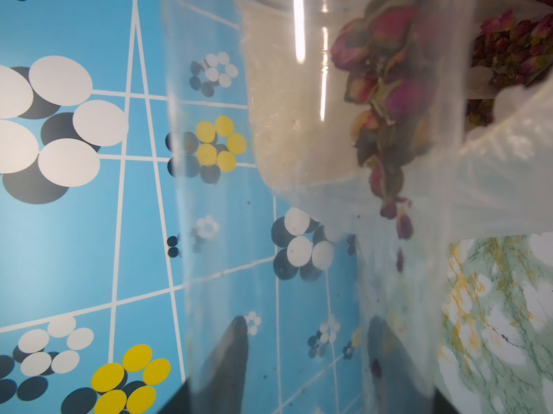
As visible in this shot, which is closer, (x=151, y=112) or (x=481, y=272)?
(x=481, y=272)

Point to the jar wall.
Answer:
(283, 253)

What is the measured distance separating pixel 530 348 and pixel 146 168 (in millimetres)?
514

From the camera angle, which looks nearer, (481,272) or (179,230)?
(481,272)

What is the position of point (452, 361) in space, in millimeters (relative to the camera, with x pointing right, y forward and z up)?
(250, 318, -205)

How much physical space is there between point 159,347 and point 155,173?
0.235 metres

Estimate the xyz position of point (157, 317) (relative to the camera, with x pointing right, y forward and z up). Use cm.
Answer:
(-16.8, 37.1, -14.8)

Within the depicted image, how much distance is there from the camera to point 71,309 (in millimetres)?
331

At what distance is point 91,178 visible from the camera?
33.0 cm

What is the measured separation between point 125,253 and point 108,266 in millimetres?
23

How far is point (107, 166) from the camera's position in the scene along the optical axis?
1.103 ft

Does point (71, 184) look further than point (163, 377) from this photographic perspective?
No

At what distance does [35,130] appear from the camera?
0.307 m

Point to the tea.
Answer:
[385, 106]

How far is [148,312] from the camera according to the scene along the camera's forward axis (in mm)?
366

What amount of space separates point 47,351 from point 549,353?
56.4 centimetres

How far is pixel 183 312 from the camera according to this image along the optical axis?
0.388m

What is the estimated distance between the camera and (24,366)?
31.8 centimetres

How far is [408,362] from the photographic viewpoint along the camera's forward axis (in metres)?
0.317
